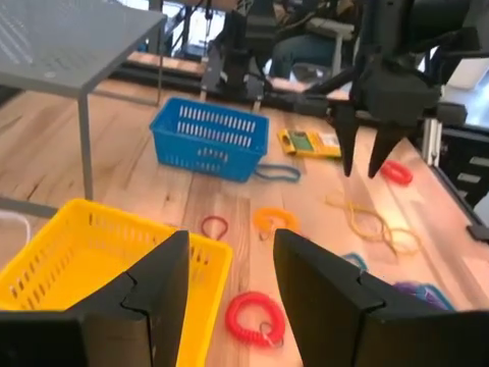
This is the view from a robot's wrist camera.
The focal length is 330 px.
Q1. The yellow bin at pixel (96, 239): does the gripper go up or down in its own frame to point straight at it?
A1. down

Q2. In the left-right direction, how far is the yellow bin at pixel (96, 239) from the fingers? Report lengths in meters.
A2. left: 0.114

